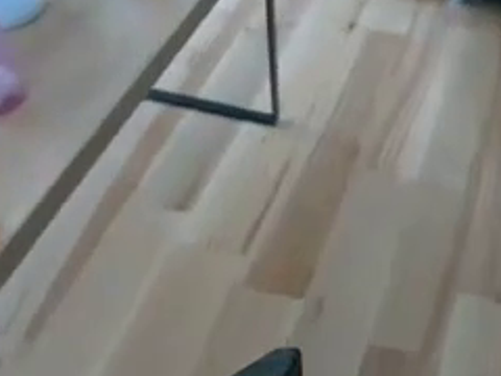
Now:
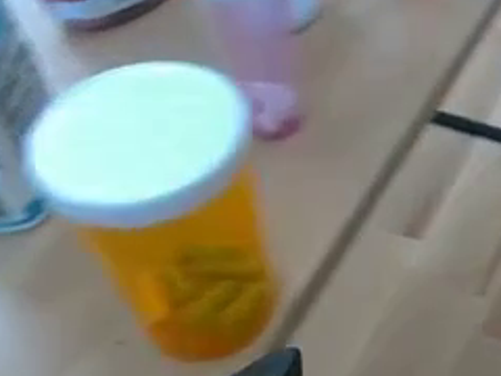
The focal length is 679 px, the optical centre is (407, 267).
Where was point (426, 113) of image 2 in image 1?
[140, 89]
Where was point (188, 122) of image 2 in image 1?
out of view
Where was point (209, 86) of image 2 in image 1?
out of view
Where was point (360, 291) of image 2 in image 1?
[132, 262]
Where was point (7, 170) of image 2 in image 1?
out of view
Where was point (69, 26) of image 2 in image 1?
out of view
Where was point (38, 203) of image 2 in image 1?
out of view
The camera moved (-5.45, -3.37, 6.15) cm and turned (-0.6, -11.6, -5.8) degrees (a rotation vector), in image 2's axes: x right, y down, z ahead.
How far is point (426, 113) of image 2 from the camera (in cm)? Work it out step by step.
Match in image 1: (140, 89)
Lens distortion: small
With the camera's turn undone = (140, 89) rotated by (0.6, 11.6, 5.8) degrees = (306, 73)
Shift in x = 306 − 426 = -120 px
Pixels from centre = 306 − 407 = -101 px
Depth = (focal length × move right − pixels from centre × move ahead) ÷ shift = (679 × (-5.45) − (-101) × 6.15) ÷ (-120) = (-3700.55 − (-621.15)) ÷ (-120) = -3079.4 ÷ (-120) = 25.7 cm
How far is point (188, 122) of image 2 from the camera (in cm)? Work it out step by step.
Match in image 1: out of view, so can't triangulate
Estimated depth ≈ 14.3 cm
